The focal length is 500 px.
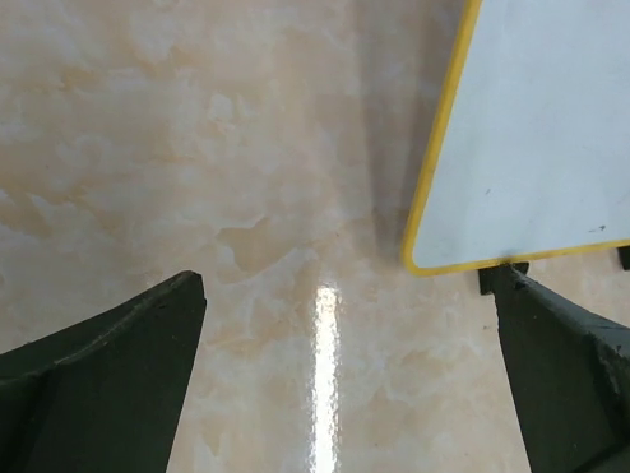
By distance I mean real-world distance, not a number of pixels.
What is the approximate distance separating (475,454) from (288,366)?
0.145 meters

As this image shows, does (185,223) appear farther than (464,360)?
No

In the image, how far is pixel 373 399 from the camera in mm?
300

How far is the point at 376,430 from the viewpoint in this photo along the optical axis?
11.77 inches

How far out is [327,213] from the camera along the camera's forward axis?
0.299 m

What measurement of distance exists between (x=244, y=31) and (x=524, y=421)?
0.839 feet

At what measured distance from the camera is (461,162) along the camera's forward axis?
25.8 cm

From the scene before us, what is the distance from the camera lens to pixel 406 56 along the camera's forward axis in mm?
333

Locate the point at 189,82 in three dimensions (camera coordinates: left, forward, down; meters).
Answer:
(0.069, 0.275, -0.085)

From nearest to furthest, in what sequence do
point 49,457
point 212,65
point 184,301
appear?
point 49,457
point 184,301
point 212,65

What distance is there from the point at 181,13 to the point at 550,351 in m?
0.260

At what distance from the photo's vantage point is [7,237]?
237mm

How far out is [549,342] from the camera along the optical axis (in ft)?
0.344

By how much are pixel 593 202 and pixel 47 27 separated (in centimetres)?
33.7

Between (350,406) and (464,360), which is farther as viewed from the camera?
(464,360)

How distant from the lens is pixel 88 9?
259 mm

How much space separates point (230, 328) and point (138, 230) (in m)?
0.070

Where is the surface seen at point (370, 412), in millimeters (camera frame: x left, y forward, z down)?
(-33, 298, 105)

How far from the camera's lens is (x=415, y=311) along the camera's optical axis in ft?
1.036

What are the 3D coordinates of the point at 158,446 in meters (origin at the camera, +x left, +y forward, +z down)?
(0.036, 0.117, 0.048)

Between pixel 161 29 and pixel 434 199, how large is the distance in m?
0.175

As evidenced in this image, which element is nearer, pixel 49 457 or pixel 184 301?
pixel 49 457

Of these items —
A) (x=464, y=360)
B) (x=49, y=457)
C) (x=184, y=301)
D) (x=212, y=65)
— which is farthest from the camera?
(x=464, y=360)
